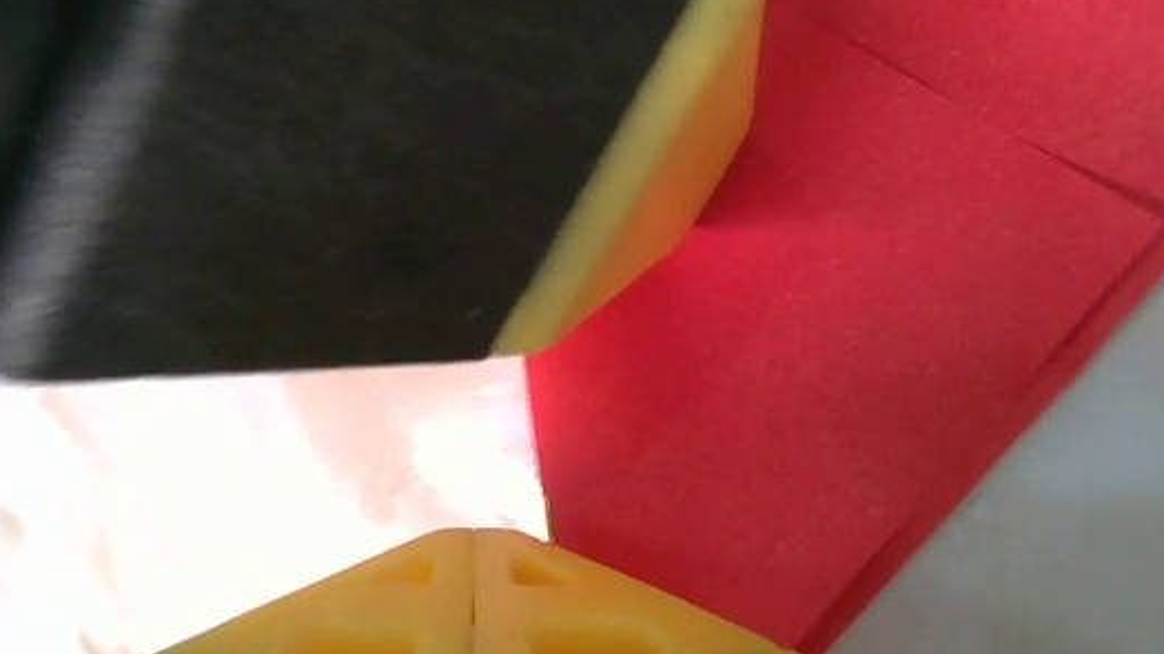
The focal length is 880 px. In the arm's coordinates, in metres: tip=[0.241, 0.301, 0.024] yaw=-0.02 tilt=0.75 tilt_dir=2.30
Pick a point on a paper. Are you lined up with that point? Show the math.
Paper: pixel (872, 280)
Spot straight below the gripper: (549, 539)
Gap right in the picture ~ 0.037 m
Gap up in the picture ~ 0.031 m
Picture right, in the arm's axes = (cos(yaw), sin(yaw)) = (cos(-0.02), sin(-0.02)) = (1.000, -0.020)
Picture up, in the arm's axes = (-sin(yaw), cos(yaw)) = (0.020, 1.000)
Move = gap right * picture right + gap up * picture up = 0.037 * (1.000, -0.020) + 0.031 * (0.020, 1.000) = (0.038, 0.030) m
Target = tip + move = (0.241, 0.301) + (0.038, 0.030) = (0.279, 0.331) m
Distance to move = sqrt(0.038**2 + 0.030**2) = 0.048 m
Lined up (within 0.02 m)? 0.048 >= 0.02, so no
